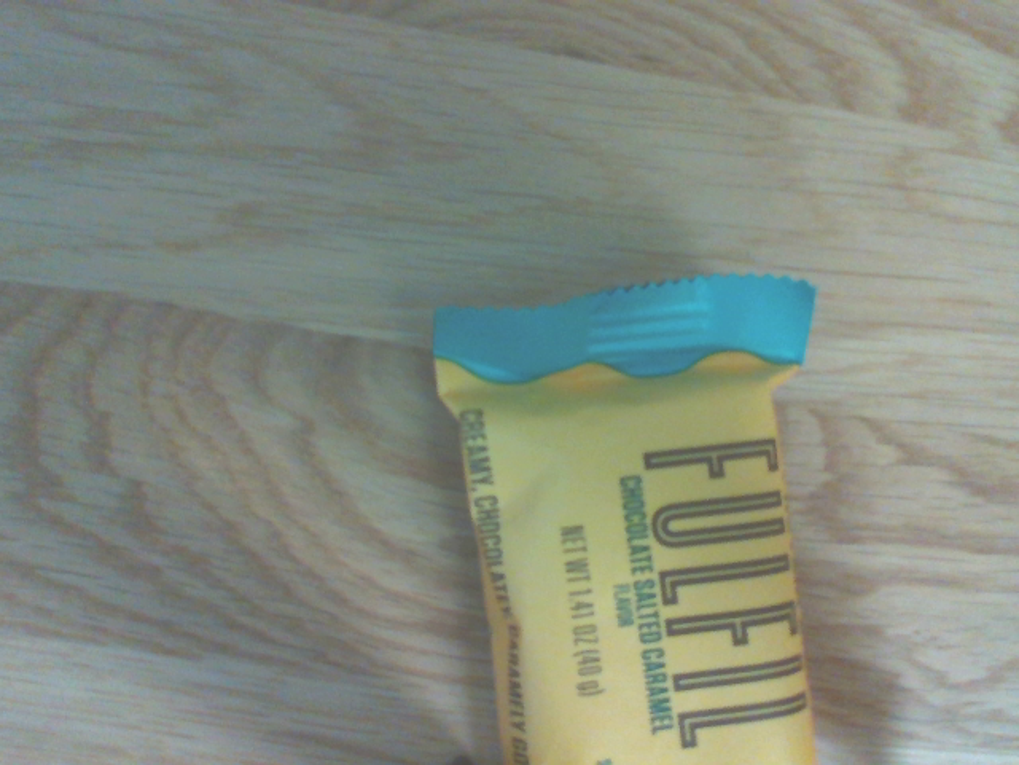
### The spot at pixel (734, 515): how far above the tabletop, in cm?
approximately 2.0 centimetres

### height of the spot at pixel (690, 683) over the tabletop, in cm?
approximately 1.9 centimetres

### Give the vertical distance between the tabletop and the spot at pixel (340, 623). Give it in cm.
approximately 0.0 centimetres

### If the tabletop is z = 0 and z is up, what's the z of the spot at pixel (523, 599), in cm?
approximately 1.7 centimetres

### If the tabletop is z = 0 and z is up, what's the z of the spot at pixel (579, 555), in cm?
approximately 1.9 centimetres

